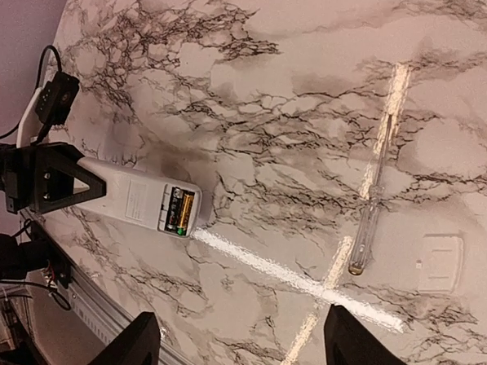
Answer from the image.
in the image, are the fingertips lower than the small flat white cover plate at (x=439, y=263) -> Yes.
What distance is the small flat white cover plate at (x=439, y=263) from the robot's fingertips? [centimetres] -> 18.6 centimetres.
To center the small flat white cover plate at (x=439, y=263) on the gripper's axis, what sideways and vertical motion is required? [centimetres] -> 16.3 centimetres right, 5.2 centimetres down.
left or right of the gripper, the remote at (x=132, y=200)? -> Left.
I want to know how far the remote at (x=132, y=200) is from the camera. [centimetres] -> 25.5 centimetres.
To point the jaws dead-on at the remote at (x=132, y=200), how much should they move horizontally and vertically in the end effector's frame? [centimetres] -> 10.1 centimetres left, 4.0 centimetres down.
